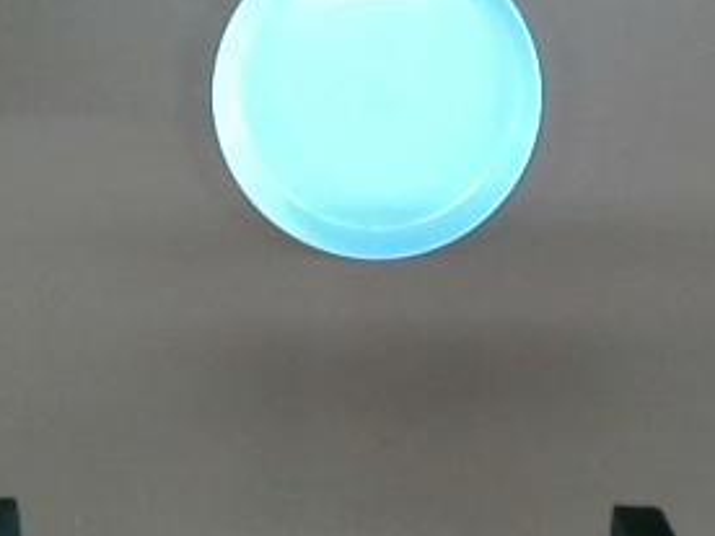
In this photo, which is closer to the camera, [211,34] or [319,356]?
[211,34]

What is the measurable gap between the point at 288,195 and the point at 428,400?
151mm

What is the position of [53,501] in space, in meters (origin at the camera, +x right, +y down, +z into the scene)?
(-0.187, 0.142, 0.640)

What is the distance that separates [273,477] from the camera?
630mm

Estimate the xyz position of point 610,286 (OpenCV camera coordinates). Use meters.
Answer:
(0.150, 0.010, 0.592)

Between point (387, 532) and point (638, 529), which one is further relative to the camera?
point (387, 532)

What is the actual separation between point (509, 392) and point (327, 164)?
17.6cm

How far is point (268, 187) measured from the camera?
0.577 meters

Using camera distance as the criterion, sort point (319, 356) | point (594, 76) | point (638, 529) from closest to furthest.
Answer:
point (638, 529), point (594, 76), point (319, 356)

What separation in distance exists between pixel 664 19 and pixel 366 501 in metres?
0.338

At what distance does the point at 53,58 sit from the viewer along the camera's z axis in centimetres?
57.4

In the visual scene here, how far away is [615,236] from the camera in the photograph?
1.921 feet

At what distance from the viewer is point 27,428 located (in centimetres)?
62.9

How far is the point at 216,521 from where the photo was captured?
639 mm

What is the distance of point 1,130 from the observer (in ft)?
1.919

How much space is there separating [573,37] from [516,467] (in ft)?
0.856

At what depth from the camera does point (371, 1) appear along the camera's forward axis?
0.555 m

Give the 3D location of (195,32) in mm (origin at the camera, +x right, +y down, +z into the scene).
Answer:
(-92, -135, 567)

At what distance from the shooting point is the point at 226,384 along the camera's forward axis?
61.7cm

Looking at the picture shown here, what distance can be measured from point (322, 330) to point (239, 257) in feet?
0.215

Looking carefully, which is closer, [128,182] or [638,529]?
[638,529]

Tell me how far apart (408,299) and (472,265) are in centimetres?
4.3

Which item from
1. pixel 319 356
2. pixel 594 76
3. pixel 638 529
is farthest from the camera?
pixel 319 356
